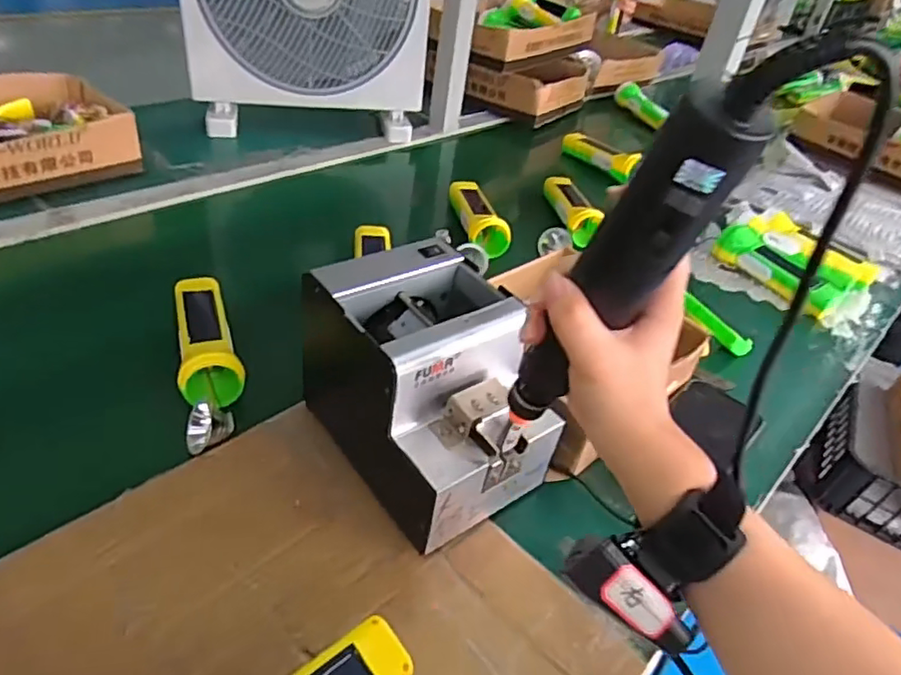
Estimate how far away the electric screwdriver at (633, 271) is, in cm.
33.2
